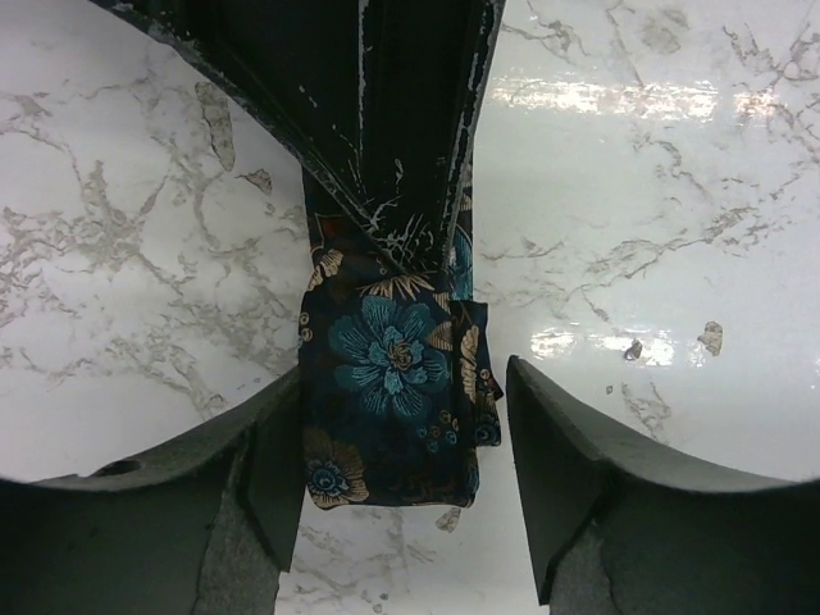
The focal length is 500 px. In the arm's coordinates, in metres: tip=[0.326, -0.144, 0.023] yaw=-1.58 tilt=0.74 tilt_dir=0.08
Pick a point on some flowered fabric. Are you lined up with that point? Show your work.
Flowered fabric: pixel (400, 390)
Spot straight below the gripper: (411, 372)
Gap right in the image ≈ -0.001 m
Gap up in the image ≈ 0.002 m
Image right, in the arm's axes = (cos(yaw), sin(yaw)) = (cos(-1.58), sin(-1.58)) = (-0.009, -1.000)
Image up, in the arm's axes = (-sin(yaw), cos(yaw)) = (1.000, -0.009)
Move = gap right · image right + gap up · image up = -0.001 · (-0.009, -1.000) + 0.002 · (1.000, -0.009) = (0.002, 0.001) m
Goal = tip + move = (0.326, -0.144) + (0.002, 0.001) = (0.328, -0.143) m
Length of the move = √(0.002² + 0.001²) = 0.002 m
Lined up (within 0.02 m)? 0.002 < 0.02, so yes
